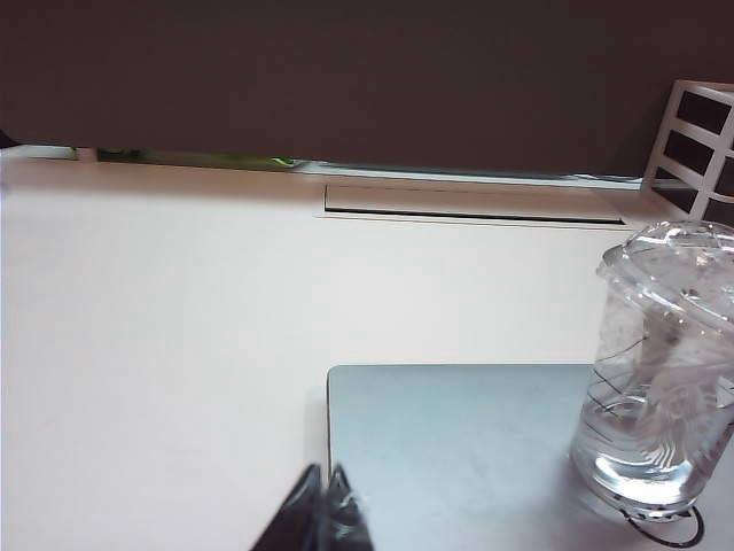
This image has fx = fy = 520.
point-to-point distance the surface at 562,498–the surface at 400,331: 179 mm.
deeper of the surface at 465,28 and the surface at 400,331: The surface at 465,28.
the surface at 562,498 depth (from camera): 256 mm.
